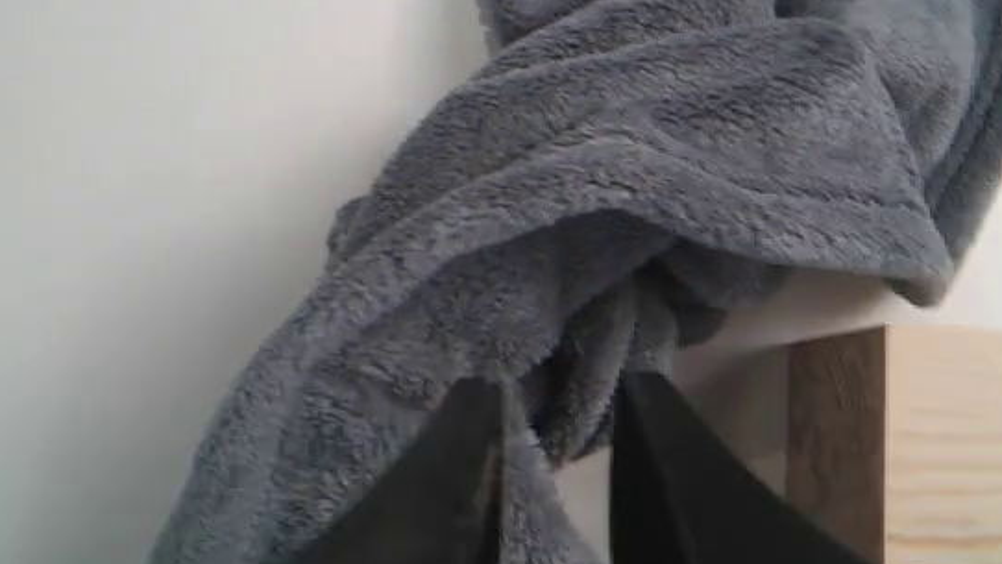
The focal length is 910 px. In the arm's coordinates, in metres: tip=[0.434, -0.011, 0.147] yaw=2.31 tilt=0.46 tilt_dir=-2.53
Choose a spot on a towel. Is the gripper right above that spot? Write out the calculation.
Towel: pixel (666, 165)
Going straight down, the gripper lands at: (527, 394)
Error right in the picture ≈ 0.027 m
Error up in the picture ≈ 0.053 m
Picture right, in the arm's axes = (cos(yaw), sin(yaw)) = (cos(2.31), sin(2.31)) = (-0.674, 0.739)
Picture up, in the arm's axes = (-sin(yaw), cos(yaw)) = (-0.739, -0.674)
Move = error right * picture right + error up * picture up = 0.027 * (-0.674, 0.739) + 0.053 * (-0.739, -0.674) = (-0.057, -0.016) m
Target = tip + move = (0.434, -0.011) + (-0.057, -0.016) = (0.377, -0.027) m
Length of the move = sqrt((-0.057)^2 + (-0.016)^2) = 0.059 m
Lined up (within 0.02 m)? 0.059 >= 0.02, so no
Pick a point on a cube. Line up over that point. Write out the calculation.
Cube: pixel (999, 483)
Going straight down, the gripper lands at: (527, 394)
Error right in the picture ≈ 0.108 m
Error up in the picture ≈ -0.018 m
Picture right, in the arm's axes = (cos(yaw), sin(yaw)) = (cos(2.31), sin(2.31)) = (-0.674, 0.739)
Picture up, in the arm's axes = (-sin(yaw), cos(yaw)) = (-0.739, -0.674)
Move = error right * picture right + error up * picture up = 0.108 * (-0.674, 0.739) + (-0.018) * (-0.739, -0.674) = (-0.059, 0.092) m
Target = tip + move = (0.434, -0.011) + (-0.059, 0.092) = (0.375, 0.081) m
Length of the move = sqrt((-0.059)^2 + 0.092^2) = 0.109 m
Lined up already (within 0.02 m)? 0.109 >= 0.02, so no
